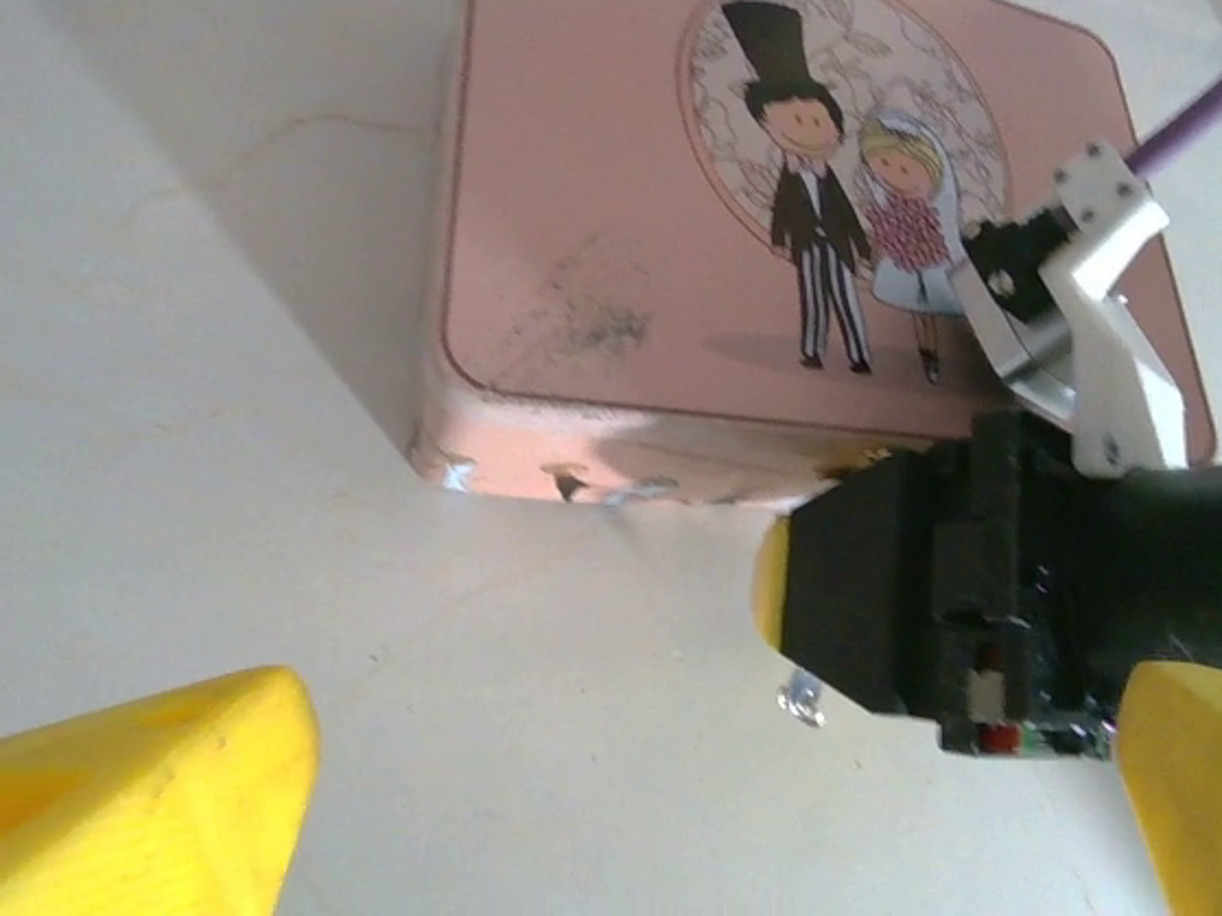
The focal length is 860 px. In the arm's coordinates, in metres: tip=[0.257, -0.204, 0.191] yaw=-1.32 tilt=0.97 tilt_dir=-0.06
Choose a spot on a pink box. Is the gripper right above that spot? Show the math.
Pink box: at (678, 276)
Where the gripper would land: (471, 754)
Gap right in the image ≈ 0.027 m
Gap up in the image ≈ 0.110 m
Image right, in the arm's axes = (cos(yaw), sin(yaw)) = (cos(-1.32), sin(-1.32)) = (0.248, -0.969)
Image up, in the arm's axes = (-sin(yaw), cos(yaw)) = (0.969, 0.248)
Move = gap right × image right + gap up × image up = 0.027 × (0.248, -0.969) + 0.110 × (0.969, 0.248) = (0.113, 0.001) m
New position = tip + move = (0.257, -0.204) + (0.113, 0.001) = (0.370, -0.203) m
Length of the move = √(0.113² + 0.001²) = 0.113 m
Lined up (within 0.02 m)? 0.113 ≥ 0.02, so no
